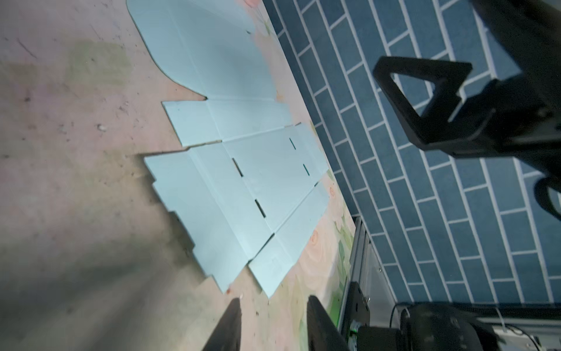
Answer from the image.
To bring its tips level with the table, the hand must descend 6.9 centimetres.
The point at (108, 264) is 0.0 centimetres above the table.
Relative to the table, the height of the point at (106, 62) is 0.0 centimetres.
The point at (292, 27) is 1.8 centimetres above the table.
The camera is 13.7 centimetres above the table.
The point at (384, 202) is 6.9 centimetres above the table.
